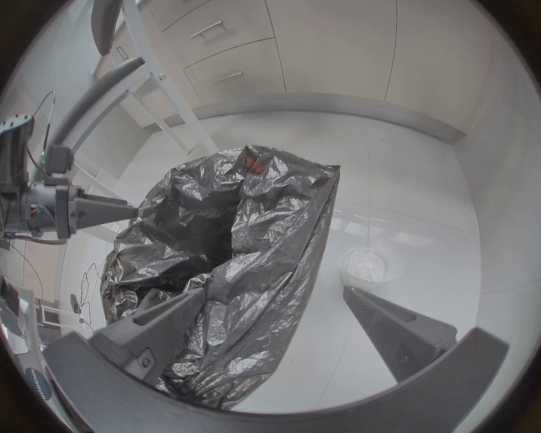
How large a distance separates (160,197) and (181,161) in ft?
2.011

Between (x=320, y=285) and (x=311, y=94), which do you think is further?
(x=311, y=94)

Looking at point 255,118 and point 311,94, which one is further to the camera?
point 255,118

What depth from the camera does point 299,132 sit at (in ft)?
1.693

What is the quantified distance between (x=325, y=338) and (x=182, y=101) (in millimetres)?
624

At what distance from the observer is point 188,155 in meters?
0.627

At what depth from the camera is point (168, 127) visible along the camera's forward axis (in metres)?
0.493

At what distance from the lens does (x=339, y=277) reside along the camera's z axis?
300mm

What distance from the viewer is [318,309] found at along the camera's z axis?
0.284 meters

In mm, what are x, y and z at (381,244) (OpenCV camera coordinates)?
(274, 69, 303)

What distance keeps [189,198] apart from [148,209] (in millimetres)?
64

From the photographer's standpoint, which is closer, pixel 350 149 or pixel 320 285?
pixel 320 285

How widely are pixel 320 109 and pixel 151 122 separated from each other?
1.191 metres

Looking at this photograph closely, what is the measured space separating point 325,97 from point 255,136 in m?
0.335

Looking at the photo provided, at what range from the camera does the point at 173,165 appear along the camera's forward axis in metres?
0.636

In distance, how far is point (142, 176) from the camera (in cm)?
69.4

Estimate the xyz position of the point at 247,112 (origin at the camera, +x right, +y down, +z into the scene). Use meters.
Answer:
(-0.119, -0.549, 0.667)

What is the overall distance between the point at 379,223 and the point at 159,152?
3.790 ft

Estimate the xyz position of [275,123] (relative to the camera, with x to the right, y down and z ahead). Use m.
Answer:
(0.024, -0.411, 0.574)

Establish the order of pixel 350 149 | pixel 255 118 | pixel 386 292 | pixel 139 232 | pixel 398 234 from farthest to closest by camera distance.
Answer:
pixel 255 118 > pixel 350 149 > pixel 398 234 > pixel 386 292 > pixel 139 232

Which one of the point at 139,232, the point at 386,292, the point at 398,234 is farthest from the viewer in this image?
the point at 398,234

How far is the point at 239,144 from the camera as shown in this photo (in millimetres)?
563

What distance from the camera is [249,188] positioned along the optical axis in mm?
127
